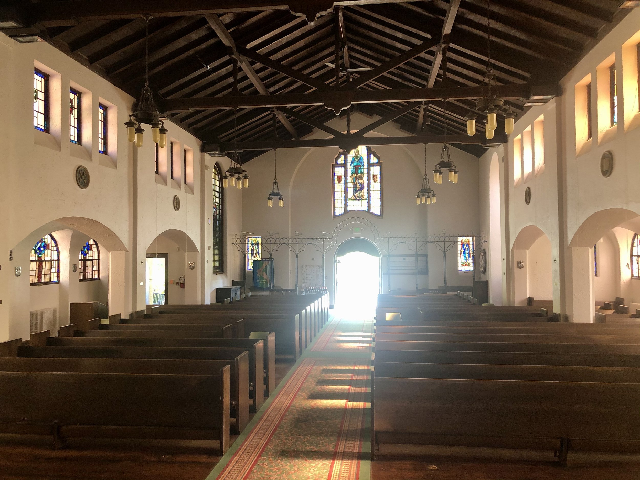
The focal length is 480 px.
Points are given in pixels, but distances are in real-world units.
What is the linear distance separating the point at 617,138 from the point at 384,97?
406 cm

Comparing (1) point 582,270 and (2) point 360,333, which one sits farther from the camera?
(2) point 360,333

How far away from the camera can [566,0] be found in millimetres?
6953

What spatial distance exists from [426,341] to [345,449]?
72.9 inches

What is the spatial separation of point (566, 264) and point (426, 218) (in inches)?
332

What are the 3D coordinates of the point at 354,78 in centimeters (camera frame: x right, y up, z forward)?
(97, 458, 1362)

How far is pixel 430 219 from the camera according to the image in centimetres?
1706

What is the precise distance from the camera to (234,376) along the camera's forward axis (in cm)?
491

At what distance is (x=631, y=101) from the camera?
687cm

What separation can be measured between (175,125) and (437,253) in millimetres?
9766

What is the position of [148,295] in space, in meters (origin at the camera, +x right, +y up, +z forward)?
(-5.37, -1.73, 15.07)

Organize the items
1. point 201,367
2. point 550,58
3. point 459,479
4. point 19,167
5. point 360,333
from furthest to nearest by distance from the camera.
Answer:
point 360,333
point 550,58
point 19,167
point 201,367
point 459,479

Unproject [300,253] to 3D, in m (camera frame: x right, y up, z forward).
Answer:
(-0.72, -0.49, 17.86)

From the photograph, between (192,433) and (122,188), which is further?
(122,188)

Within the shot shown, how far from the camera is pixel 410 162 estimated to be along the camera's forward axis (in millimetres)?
17422

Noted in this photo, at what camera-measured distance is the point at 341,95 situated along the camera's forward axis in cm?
902

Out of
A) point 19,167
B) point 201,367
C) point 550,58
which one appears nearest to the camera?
point 201,367

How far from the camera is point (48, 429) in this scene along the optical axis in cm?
461

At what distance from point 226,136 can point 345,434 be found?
1115 centimetres

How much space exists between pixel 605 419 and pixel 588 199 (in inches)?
198

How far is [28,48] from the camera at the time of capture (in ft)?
23.2

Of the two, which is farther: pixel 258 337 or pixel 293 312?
pixel 293 312

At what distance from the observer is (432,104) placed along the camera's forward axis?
12891mm
